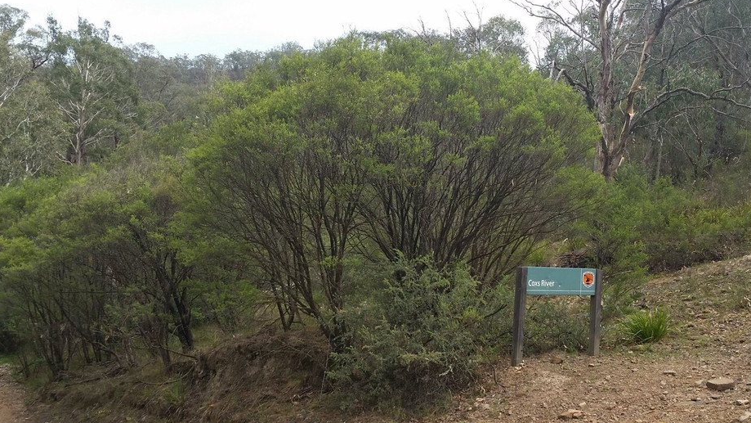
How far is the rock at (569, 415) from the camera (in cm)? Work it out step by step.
Endpoints: (558, 416), (584, 412)
Real span ~ 28.6 cm
Apparent span = sqrt((584 - 558)**2 + (416 - 412)**2) = 26 px
Focal length ~ 720 px
Distance from the camera = focal length * real span / apparent span = 720 * 28.6 / 26 = 792.0 cm
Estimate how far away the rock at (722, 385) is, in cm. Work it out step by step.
Endpoints: (705, 384), (735, 384)
Real span ~ 31.4 cm
Apparent span = 735 - 705 = 30 px
Distance from the camera = focal length * real span / apparent span = 720 * 31.4 / 30 = 753.6 cm
